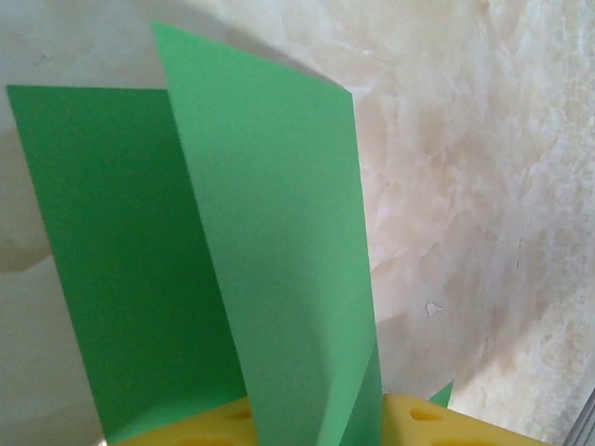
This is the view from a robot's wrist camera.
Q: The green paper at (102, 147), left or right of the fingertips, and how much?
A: left: 1.9 in
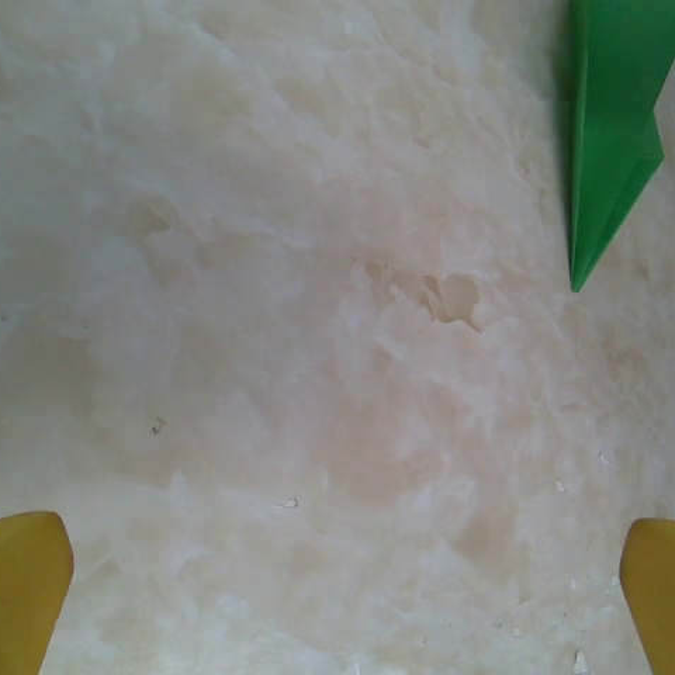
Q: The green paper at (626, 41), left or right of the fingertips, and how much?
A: right: 6.9 in
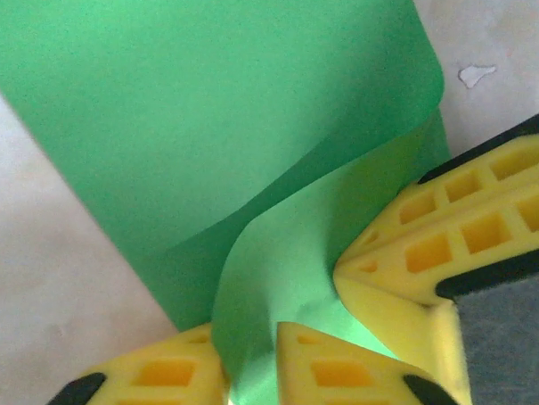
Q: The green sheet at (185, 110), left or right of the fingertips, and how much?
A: left: 0.6 in
